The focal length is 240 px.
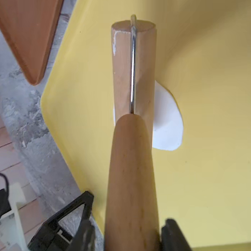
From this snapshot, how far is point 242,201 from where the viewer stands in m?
0.199

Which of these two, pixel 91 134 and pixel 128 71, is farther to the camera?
pixel 91 134

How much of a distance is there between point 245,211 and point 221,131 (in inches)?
2.54

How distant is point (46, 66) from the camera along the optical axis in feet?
1.262

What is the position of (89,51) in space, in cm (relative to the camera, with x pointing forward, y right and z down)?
(28.3, -4.3, -8.4)

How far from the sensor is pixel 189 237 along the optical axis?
0.263 m

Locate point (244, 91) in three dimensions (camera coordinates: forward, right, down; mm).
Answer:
(164, 83, -23)

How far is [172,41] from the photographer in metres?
0.192

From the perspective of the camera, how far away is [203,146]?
8.17 inches

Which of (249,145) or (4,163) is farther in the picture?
(4,163)

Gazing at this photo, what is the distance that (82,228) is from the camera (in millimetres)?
83

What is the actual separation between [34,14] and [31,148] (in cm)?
32.5

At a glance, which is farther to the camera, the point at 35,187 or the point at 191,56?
the point at 35,187

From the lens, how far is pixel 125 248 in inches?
3.02

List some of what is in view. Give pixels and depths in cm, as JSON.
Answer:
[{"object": "dough", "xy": [168, 125], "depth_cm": 22.8}, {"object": "wooden roller", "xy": [134, 64], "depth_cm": 14.5}]

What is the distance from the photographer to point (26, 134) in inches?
23.13

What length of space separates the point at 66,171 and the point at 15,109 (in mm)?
228

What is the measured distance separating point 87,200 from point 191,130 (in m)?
0.227
